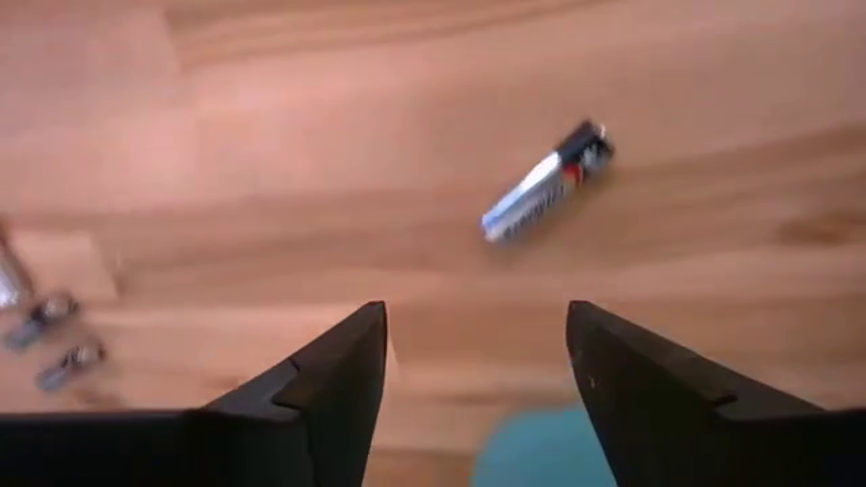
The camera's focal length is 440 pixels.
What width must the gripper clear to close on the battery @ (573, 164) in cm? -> 1.4
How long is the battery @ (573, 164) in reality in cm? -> 5.2
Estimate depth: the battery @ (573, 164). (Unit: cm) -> 14.0
